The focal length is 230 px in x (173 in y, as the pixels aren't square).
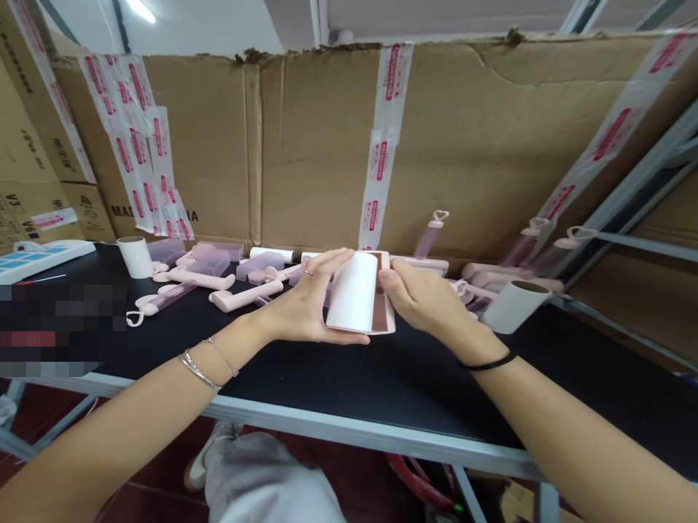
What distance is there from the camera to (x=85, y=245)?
0.39 m

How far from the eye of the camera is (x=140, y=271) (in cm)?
34.1

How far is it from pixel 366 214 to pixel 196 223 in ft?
1.27

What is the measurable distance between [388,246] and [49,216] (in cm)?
78.7

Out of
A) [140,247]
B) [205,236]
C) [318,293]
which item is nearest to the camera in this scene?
[318,293]

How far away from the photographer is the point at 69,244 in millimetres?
371

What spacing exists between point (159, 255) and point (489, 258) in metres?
0.74

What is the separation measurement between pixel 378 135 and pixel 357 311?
1.328 feet

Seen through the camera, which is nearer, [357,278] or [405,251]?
[357,278]

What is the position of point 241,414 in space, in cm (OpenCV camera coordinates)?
(-9.8, 18.8, 19.6)

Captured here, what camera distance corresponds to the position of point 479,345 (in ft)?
0.82

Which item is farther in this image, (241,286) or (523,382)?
(241,286)

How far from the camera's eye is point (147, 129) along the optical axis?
1.162 feet

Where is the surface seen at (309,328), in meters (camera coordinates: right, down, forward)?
(-0.038, 0.086, 0.222)

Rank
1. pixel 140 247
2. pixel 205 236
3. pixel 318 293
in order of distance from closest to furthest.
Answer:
1. pixel 318 293
2. pixel 140 247
3. pixel 205 236

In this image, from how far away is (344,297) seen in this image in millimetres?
239

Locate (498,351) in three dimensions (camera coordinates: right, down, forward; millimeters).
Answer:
(127, 107, 254)

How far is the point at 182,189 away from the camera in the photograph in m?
0.42

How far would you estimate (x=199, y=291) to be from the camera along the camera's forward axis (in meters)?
0.36

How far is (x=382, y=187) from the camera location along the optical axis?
1.587 feet

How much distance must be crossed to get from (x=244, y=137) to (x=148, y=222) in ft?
1.13

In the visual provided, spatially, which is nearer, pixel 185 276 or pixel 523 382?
pixel 523 382

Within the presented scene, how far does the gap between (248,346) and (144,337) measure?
15.0cm
